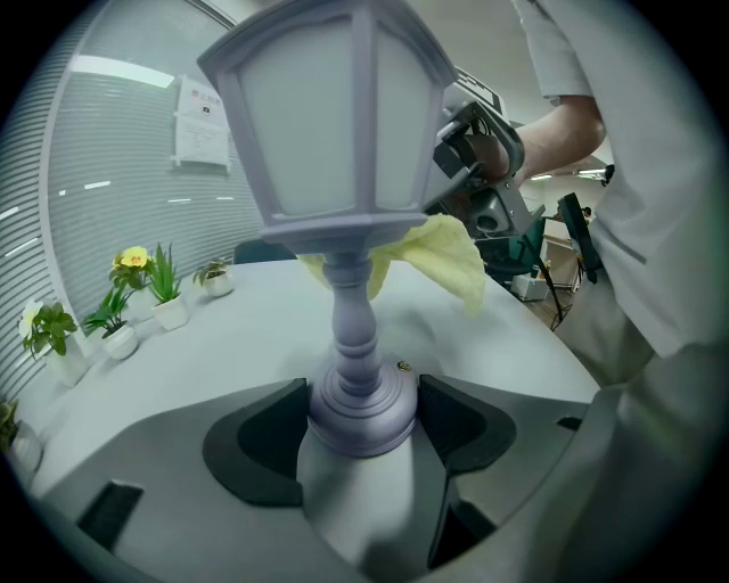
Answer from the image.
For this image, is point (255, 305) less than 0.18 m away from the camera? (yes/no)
No.
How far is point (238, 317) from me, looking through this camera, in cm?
22.0 cm.
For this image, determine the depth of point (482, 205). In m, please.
0.110 m.
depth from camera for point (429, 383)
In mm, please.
76 mm.
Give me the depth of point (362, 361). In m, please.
0.071 m.
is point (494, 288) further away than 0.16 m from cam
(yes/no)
Yes.
